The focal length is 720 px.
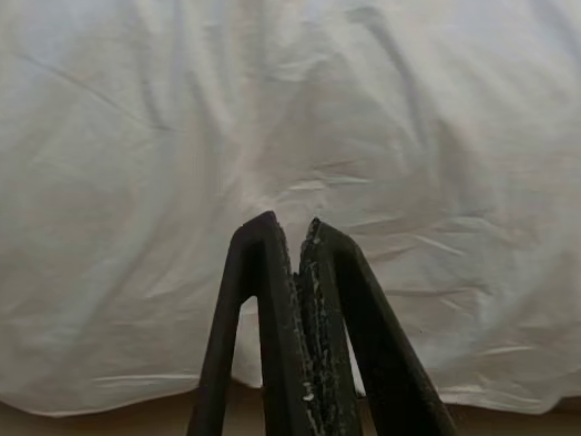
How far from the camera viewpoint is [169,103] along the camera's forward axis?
599 mm

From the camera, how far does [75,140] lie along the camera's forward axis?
0.610 meters

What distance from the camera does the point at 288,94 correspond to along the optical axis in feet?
1.960

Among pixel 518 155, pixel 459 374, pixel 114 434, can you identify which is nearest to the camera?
pixel 518 155

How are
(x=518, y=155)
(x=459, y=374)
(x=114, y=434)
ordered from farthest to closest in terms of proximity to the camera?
1. (x=114, y=434)
2. (x=459, y=374)
3. (x=518, y=155)

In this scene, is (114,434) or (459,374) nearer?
(459,374)

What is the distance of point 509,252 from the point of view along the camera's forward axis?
0.597 m

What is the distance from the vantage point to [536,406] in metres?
0.707

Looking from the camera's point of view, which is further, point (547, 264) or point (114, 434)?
point (114, 434)

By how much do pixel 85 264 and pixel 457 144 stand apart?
1.111ft

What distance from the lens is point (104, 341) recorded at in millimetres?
678

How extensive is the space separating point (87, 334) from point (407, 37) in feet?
1.293

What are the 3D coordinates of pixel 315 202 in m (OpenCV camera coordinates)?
(0.020, -0.013, 0.634)

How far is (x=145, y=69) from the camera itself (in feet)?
1.962

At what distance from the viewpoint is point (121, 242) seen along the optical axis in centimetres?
63.2

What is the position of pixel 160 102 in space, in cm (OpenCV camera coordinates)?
(-11.0, -9.5, 60.0)

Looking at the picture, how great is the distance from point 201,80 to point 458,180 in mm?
223

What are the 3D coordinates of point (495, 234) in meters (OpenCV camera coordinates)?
(0.165, 0.014, 0.593)

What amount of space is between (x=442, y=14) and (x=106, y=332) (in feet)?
1.339

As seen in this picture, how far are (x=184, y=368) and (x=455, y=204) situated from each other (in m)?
0.304

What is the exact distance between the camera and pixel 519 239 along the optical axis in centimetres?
59.1

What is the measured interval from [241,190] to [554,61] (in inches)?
10.50
